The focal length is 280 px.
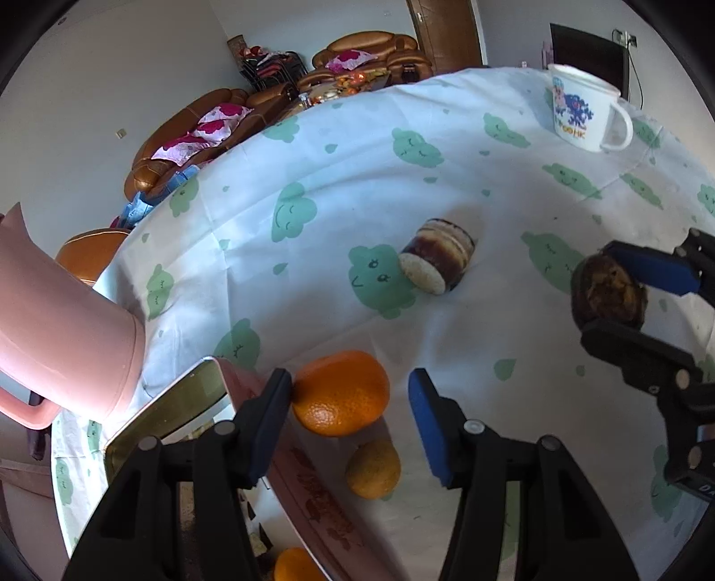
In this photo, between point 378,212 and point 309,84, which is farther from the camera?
point 309,84

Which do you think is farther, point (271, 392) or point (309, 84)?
point (309, 84)

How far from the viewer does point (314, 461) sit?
0.13m

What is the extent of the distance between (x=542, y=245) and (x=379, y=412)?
160 millimetres

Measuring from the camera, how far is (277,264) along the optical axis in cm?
22.0

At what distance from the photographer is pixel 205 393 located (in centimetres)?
14.6

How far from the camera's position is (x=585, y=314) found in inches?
3.04

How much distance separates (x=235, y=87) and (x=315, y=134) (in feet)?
12.51

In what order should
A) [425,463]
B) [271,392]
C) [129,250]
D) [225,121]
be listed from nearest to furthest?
[271,392] < [425,463] < [129,250] < [225,121]

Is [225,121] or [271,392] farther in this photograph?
[225,121]

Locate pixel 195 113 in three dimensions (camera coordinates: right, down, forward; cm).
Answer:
(-159.3, -198.2, 195.9)

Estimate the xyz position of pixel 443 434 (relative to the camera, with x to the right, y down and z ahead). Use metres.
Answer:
(0.029, 0.039, 0.073)

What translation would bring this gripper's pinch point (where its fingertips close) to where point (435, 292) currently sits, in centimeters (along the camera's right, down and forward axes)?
(5.2, -4.3, 2.9)

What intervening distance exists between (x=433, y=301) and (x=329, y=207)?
0.435 feet

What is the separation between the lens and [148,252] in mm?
250

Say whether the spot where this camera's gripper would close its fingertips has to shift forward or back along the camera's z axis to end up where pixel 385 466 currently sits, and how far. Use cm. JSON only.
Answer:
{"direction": "back", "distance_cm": 2.5}

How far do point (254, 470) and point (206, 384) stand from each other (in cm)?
9.5

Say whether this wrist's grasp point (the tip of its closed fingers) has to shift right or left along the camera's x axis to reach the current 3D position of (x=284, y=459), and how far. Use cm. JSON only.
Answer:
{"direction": "left", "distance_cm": 3.0}

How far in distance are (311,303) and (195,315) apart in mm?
114

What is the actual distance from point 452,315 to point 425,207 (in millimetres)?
99

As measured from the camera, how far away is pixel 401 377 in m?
0.14

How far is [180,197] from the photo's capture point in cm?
25.0

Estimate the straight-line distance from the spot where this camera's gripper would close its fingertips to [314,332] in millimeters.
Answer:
52

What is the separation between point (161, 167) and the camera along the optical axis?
1612mm

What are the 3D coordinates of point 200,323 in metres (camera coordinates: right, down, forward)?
(-0.128, 0.015, 0.210)

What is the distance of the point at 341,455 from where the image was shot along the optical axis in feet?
0.43

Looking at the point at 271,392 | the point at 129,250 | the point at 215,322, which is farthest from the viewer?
the point at 129,250
